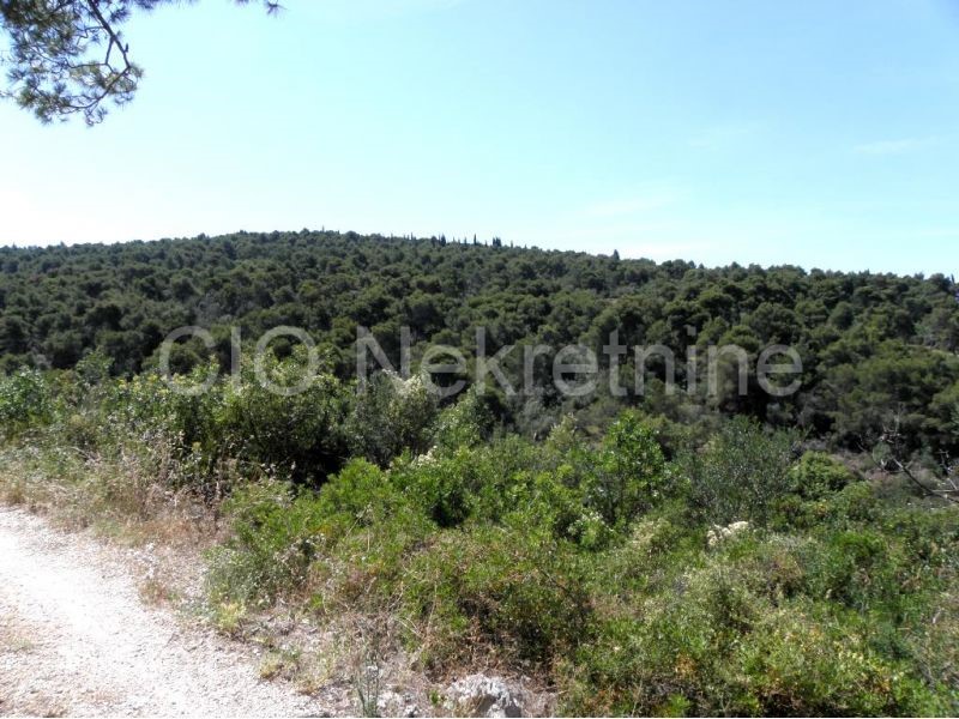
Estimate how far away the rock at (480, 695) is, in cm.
274.2
